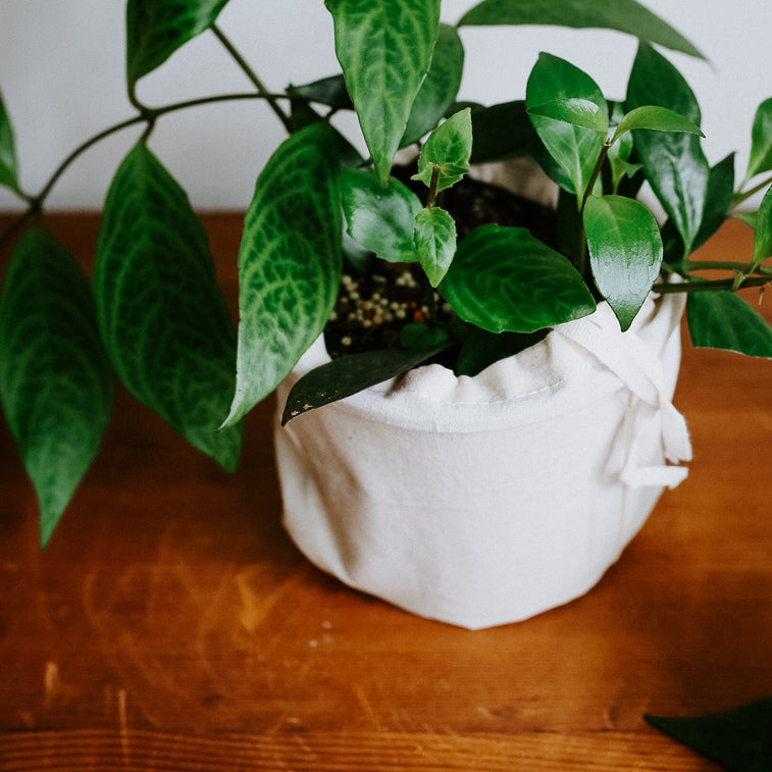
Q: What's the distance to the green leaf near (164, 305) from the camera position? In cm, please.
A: 47.7
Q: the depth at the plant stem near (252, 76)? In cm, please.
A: 48.1
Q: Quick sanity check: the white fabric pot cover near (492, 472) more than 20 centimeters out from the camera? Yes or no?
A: Yes
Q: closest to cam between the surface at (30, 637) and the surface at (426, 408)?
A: surface at (426, 408)
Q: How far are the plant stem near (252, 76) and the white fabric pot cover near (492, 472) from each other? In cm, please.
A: 16.7
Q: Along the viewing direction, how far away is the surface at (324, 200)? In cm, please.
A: 43.4
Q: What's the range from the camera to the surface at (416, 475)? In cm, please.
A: 46.0
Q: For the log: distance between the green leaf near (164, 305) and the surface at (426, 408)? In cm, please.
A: 10.9
